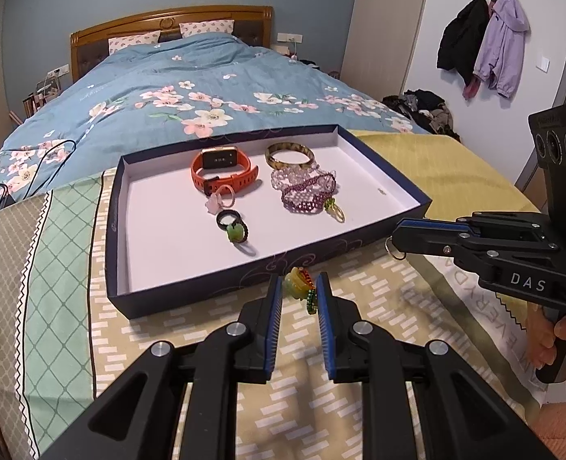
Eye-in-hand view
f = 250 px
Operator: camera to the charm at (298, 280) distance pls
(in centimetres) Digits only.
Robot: 12.5
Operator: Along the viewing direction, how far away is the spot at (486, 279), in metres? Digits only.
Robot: 0.095
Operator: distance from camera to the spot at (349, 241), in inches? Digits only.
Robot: 7.8
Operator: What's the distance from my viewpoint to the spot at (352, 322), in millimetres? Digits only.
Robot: 86
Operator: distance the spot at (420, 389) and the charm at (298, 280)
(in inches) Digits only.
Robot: 3.1
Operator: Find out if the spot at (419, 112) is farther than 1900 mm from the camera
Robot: no
